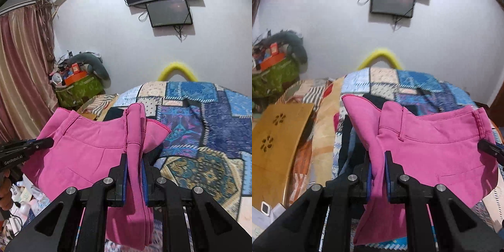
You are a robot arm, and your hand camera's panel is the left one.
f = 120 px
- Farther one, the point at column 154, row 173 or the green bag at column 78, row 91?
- The green bag at column 78, row 91.
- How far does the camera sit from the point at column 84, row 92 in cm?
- 132 cm.
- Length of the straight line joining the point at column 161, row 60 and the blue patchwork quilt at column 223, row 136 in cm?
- 106 cm.
